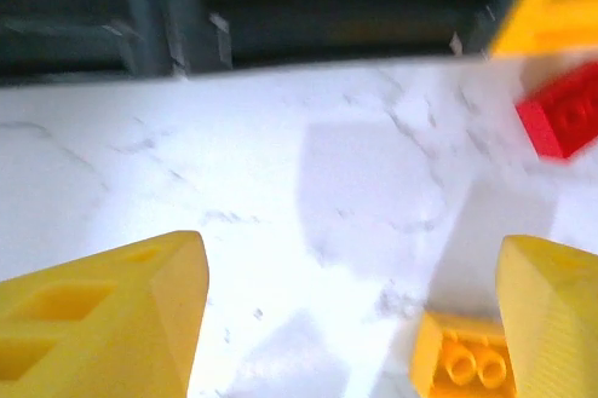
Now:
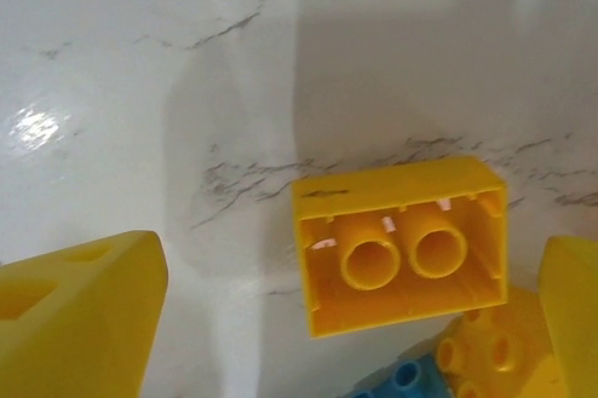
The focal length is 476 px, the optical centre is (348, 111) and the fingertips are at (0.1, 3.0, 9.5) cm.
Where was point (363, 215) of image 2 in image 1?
[464, 341]
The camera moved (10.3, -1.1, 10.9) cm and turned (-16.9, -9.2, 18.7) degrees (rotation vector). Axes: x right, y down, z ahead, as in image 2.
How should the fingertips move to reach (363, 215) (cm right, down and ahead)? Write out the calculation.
Match in image 1: (464, 341)
Lens distortion: small
Without the rotation = (464, 341) rotated by (16.9, 9.2, -18.7) degrees = (581, 137)
Shift in x = 581 - 363 = 218 px
Pixels from centre = 581 - 348 = 233 px
Depth = (focal length × move right - pixels from centre × move ahead) / shift = (476 × 10.3 - 233 × 10.9) / 218 = (4902.8 - 2539.7) / 218 = 2363.1 / 218 = 10.8 cm
Right of the camera = (x - centre x) × depth / focal length = (363 - 348) × 10.8 / 476 = 0.3 cm
Down from the camera = (y - centre y) × depth / focal length = (215 - 111) × 10.8 / 476 = 2.4 cm
Offset = (right, down, depth) - fingertips = (0.3, 2.4, 10.8) - (0.1, 3.0, 9.5) = (0.2, -0.6, 1.3) cm
Would the fingertips close on that exact spot? maybe
